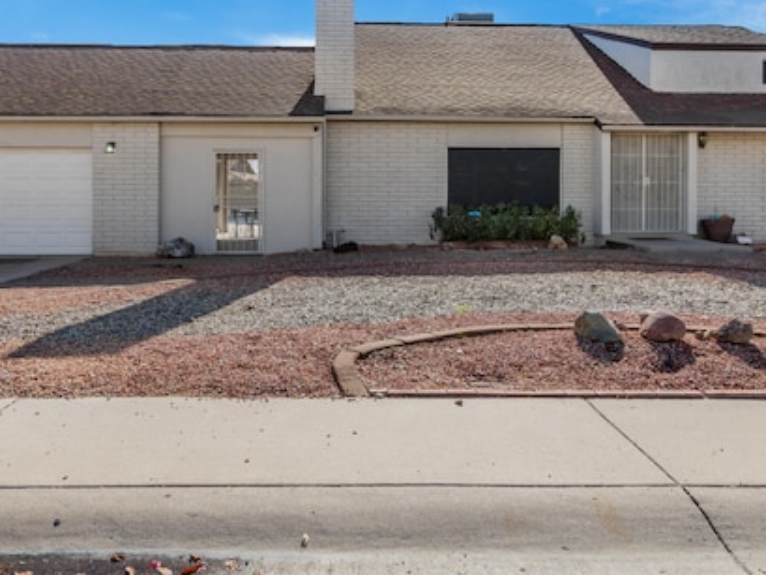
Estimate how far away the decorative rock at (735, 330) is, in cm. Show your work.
Edges: (711, 333), (754, 335)
Actual size ≈ 37.2 cm
Size in pixels = √((754 − 711)² + (335 − 333)²) = 43 px
Focal length ≈ 740 px
Depth = focal length × actual size / size in pixels = 740 × 37.2 / 43 = 640.2 cm
